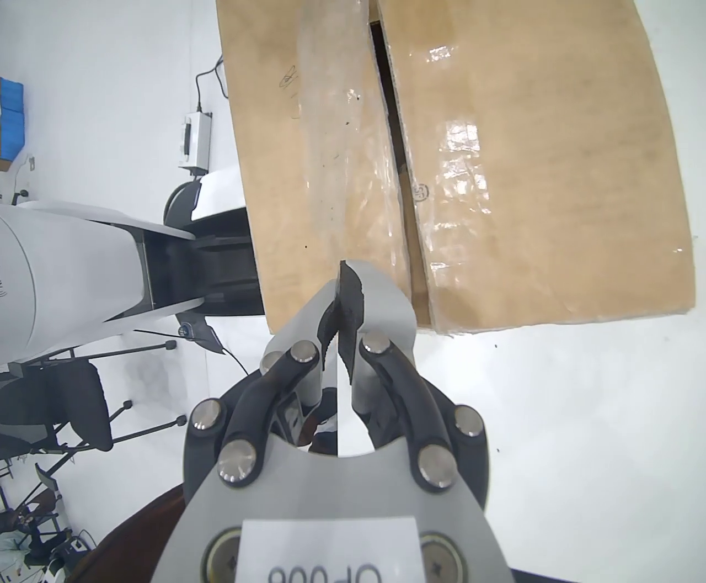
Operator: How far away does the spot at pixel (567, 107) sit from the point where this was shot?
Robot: 10.7 cm
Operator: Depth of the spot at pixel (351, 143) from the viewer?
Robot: 15.2 cm
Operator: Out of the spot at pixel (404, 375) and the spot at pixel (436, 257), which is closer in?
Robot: the spot at pixel (404, 375)
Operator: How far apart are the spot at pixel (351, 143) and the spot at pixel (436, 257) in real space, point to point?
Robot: 8.2 cm
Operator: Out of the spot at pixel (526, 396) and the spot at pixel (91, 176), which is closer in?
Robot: the spot at pixel (526, 396)
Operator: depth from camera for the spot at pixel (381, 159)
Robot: 14.5 cm
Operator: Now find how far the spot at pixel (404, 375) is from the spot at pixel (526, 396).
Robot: 28.3 cm
